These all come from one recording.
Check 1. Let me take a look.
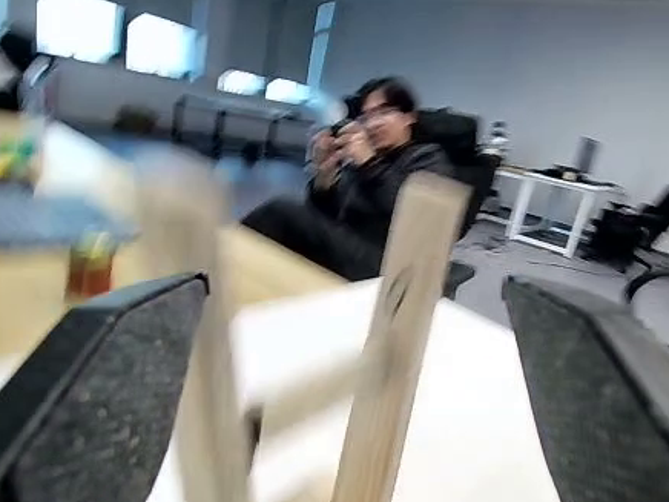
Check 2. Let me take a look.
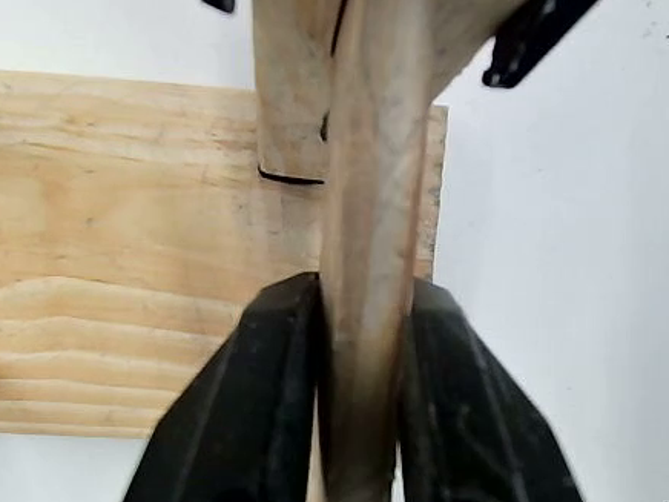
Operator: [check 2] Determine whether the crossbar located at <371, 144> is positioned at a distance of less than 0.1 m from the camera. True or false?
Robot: true
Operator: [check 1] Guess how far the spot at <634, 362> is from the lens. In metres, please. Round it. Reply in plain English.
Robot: 0.06 m.
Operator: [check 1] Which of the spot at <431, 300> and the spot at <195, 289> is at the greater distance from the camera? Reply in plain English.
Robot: Looks like the spot at <431, 300>.
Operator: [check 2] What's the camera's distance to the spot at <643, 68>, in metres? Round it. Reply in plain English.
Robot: Somewhere near 0.19 m.
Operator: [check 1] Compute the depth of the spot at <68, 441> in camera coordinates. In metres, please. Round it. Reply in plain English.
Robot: It's 0.06 m away.
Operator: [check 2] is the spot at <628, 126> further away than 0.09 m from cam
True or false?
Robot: true
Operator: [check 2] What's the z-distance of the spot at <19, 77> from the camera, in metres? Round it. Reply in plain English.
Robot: Looks like 0.15 m.
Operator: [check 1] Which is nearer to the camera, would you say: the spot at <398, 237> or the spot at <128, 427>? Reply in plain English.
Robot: That's the spot at <128, 427>.
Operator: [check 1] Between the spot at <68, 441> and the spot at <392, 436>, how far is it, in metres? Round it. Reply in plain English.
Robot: Close to 0.23 m.
